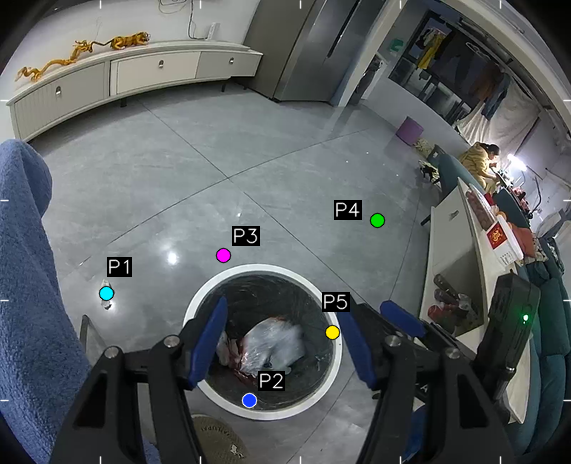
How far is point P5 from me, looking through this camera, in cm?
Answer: Roughly 34.2 cm.
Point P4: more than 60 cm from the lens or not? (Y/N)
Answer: Y.
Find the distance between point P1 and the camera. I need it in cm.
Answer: Estimated at 44.0 cm.
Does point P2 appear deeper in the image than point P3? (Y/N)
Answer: N.
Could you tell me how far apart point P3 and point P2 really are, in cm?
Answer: Around 45.7 cm, point to point.
